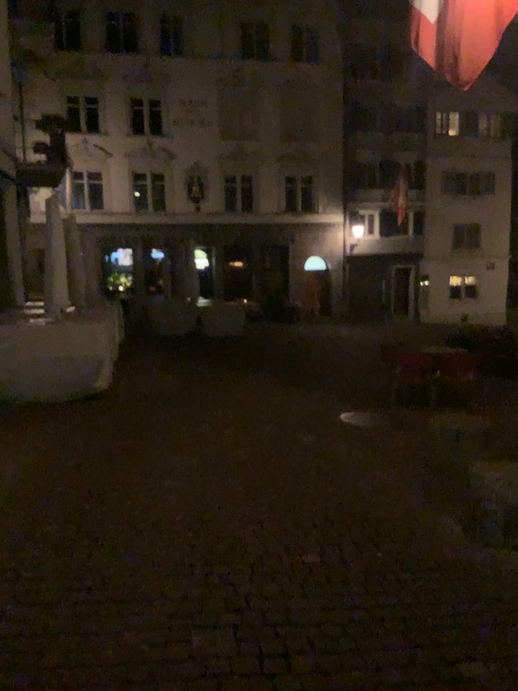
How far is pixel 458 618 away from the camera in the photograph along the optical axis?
2604 millimetres

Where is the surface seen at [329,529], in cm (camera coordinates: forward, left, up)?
(352, -43, -116)

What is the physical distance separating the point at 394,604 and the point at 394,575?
283 mm

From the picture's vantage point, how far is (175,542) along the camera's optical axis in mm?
3250

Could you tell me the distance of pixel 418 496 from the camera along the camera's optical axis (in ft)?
13.5

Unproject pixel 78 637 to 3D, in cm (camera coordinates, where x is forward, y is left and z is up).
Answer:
(239, 74, -124)

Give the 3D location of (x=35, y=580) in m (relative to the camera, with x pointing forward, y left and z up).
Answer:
(2.81, 1.08, -1.18)

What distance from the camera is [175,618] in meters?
2.53

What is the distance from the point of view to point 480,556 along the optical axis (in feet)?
10.4

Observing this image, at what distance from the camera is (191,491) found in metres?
4.05

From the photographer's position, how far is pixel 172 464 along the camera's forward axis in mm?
4609

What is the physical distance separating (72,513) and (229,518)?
97cm

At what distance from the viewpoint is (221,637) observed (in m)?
2.41

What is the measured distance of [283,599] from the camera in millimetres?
2707
